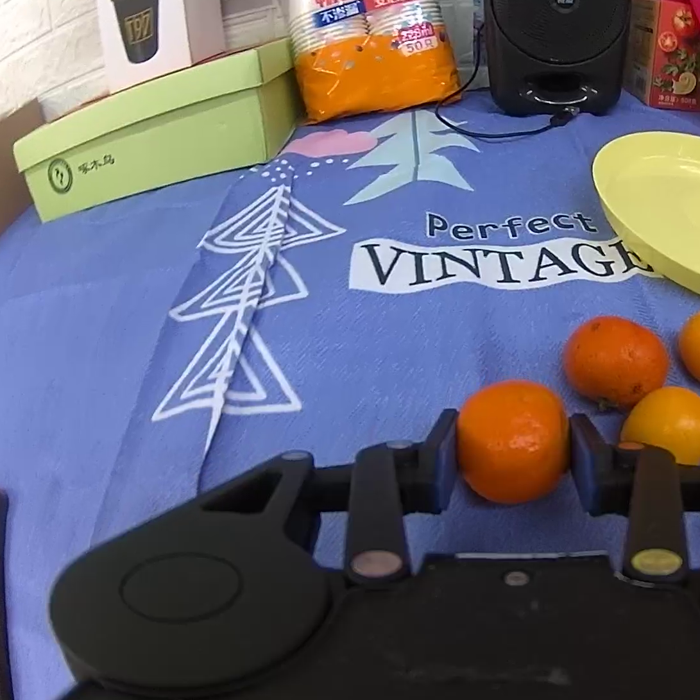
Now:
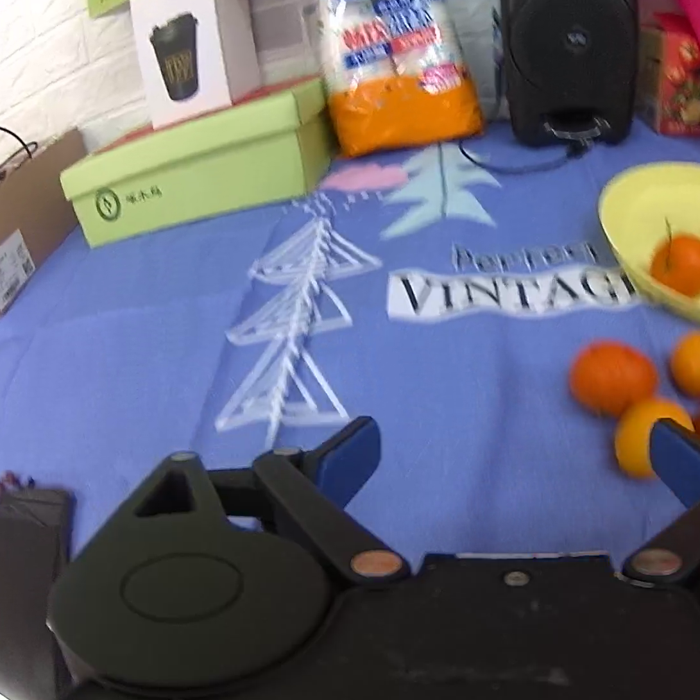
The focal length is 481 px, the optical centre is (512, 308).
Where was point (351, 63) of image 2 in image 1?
[321, 21]
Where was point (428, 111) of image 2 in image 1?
[401, 73]
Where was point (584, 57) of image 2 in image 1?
[572, 19]
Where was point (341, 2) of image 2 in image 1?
out of view
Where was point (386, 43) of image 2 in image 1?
[359, 1]
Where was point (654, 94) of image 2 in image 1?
[644, 64]
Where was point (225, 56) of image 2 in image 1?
[188, 15]
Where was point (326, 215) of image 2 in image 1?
[287, 181]
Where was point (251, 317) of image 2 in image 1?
[198, 293]
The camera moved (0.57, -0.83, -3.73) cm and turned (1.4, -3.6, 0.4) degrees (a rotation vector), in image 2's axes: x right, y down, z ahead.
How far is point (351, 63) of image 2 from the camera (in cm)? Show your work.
Same point in image 1: (321, 21)
Lens distortion: too large to triangulate
Depth by eye: about 38.7 cm
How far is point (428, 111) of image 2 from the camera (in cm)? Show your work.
Same point in image 1: (401, 73)
Lens distortion: too large to triangulate
Depth by eye: about 42.6 cm
